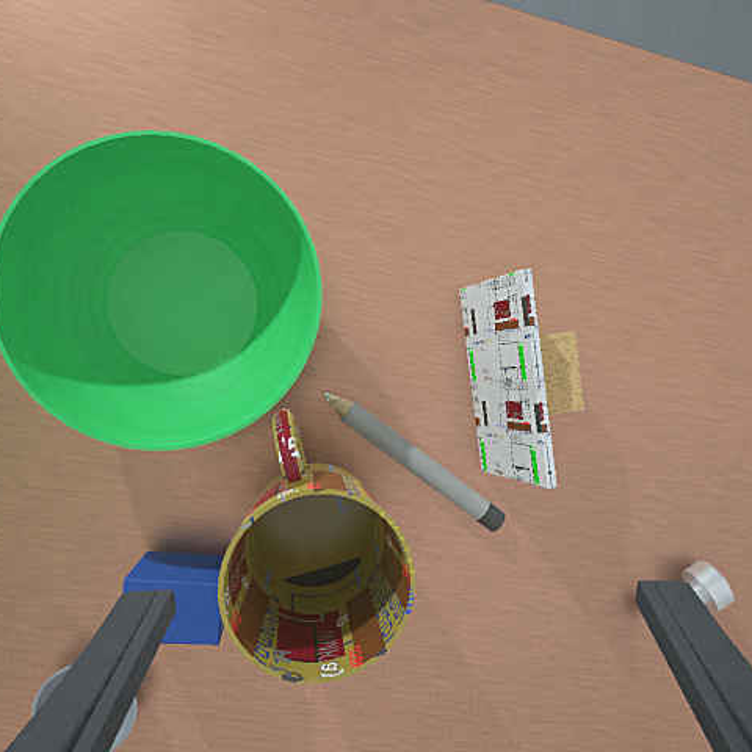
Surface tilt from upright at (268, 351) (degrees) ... 40
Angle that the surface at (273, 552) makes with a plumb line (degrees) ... 90
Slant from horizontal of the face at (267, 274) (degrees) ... 46
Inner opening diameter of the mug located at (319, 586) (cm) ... 8.1
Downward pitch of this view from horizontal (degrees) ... 83
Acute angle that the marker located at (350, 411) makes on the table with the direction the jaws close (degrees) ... 38
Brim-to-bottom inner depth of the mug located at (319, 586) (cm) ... 10.0
